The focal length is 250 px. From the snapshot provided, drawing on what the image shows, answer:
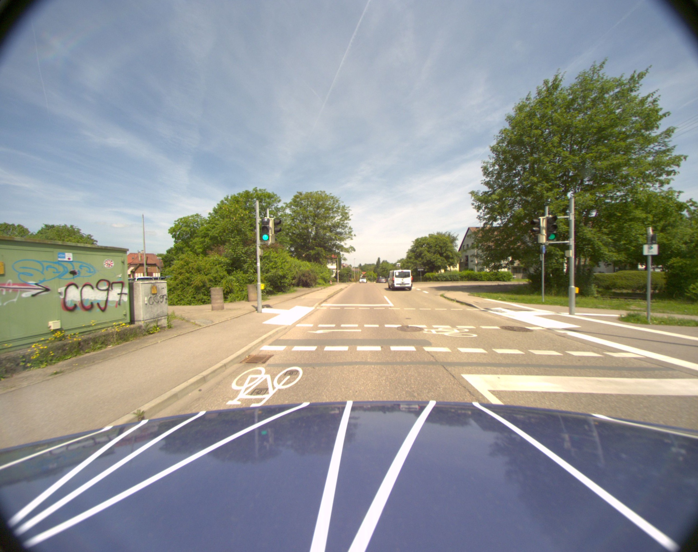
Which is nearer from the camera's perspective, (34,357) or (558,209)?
(34,357)

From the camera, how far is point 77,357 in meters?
4.63

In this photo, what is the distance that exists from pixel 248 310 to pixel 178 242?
186 feet

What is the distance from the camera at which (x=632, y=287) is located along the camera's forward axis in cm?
1865

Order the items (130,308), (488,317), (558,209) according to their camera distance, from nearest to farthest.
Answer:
(130,308)
(488,317)
(558,209)

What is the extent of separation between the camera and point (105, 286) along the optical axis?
5.31 metres

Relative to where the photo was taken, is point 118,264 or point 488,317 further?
point 488,317

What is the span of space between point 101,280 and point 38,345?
149 centimetres

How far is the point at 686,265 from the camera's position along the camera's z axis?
13671 millimetres

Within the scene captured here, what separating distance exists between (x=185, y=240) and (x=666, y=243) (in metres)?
70.5

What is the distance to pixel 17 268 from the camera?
3981 millimetres

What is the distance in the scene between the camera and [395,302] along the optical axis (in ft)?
46.8

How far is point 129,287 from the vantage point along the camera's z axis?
636 centimetres

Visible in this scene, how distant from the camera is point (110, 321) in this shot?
5412 millimetres

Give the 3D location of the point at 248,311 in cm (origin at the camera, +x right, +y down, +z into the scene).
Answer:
(-426, 137, 1026)

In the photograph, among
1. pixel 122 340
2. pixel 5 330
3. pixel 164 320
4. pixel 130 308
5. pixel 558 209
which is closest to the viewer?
pixel 5 330

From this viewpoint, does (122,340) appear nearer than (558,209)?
Yes

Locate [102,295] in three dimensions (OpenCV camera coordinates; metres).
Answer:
(-5.30, 0.35, 5.24)

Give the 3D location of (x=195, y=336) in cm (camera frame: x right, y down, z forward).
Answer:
(-395, 147, 624)

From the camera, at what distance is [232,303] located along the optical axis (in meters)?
14.5

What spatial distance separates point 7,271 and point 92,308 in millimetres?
1396

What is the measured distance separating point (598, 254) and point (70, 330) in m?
22.9

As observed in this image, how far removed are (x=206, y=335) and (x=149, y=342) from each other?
4.05ft
